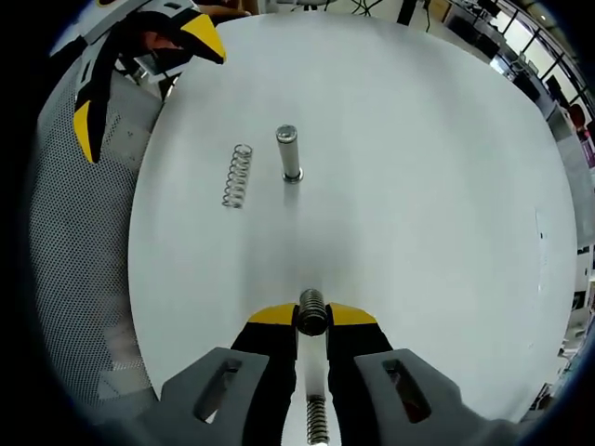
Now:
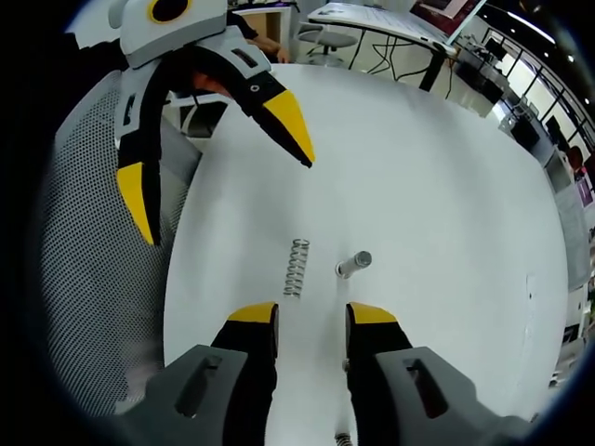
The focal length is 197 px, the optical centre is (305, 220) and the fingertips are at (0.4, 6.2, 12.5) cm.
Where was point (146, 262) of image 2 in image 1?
[114, 208]
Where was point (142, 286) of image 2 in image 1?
[110, 232]
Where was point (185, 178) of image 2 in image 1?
[149, 128]
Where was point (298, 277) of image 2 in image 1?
[240, 185]
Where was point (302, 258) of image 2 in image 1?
[245, 166]
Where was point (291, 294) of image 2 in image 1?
[233, 205]
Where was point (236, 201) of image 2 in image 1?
[192, 135]
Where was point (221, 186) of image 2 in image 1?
[178, 125]
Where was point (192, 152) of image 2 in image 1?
[157, 105]
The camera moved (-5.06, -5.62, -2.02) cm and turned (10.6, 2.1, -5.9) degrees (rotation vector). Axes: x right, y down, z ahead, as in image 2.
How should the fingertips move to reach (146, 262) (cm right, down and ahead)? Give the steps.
In image 1: (114, 208)
Lens distortion: too large to triangulate
Depth by eye ≈ 16.1 cm
Right of the camera ≈ -17.5 cm
Down from the camera ≈ 4.7 cm
From the fingertips = (right, down, depth) - fingertips = (-17.5, 4.7, 16.1) - (0.4, 6.2, 12.5) = (-17.9, -1.5, 3.6) cm
Would the fingertips close on that exact spot? no
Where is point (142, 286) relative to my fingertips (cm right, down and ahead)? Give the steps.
In image 1: (110, 232)
Lens distortion: too large to triangulate
Depth by eye ≈ 15.0 cm
Right of the camera ≈ -17.6 cm
Down from the camera ≈ 7.2 cm
From the fingertips = (right, down, depth) - fingertips = (-17.6, 7.2, 15.0) - (0.4, 6.2, 12.5) = (-18.0, 1.0, 2.5) cm
Would the fingertips close on that exact spot? no
